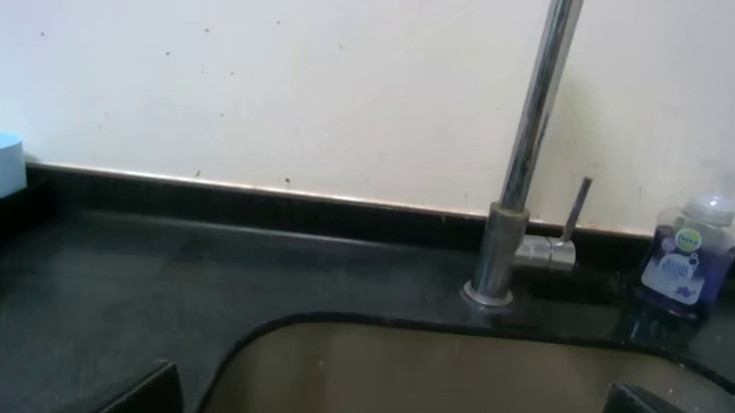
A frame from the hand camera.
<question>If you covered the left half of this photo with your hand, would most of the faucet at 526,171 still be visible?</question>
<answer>yes</answer>
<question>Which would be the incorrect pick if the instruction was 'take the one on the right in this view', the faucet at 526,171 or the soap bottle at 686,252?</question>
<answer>the faucet</answer>
